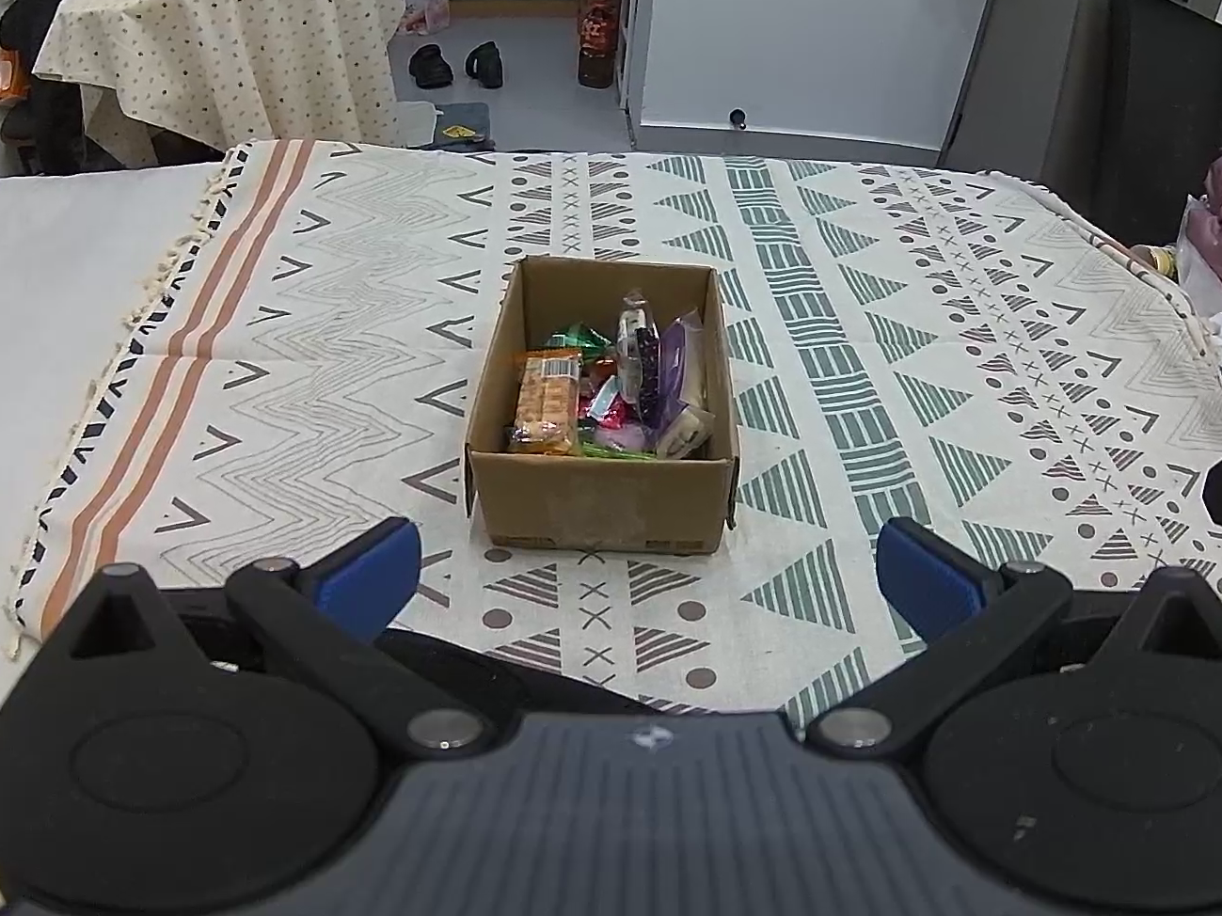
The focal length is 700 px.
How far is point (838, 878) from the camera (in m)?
0.041
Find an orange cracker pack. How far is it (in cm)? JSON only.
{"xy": [547, 402], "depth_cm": 44.5}
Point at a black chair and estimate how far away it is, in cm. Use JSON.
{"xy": [1177, 104], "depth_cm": 77.1}
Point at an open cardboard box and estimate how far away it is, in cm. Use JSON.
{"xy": [605, 502], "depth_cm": 38.9}
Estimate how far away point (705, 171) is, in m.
0.838
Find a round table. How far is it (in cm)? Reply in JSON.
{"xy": [225, 12], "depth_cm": 70.0}
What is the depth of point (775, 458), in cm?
50.7
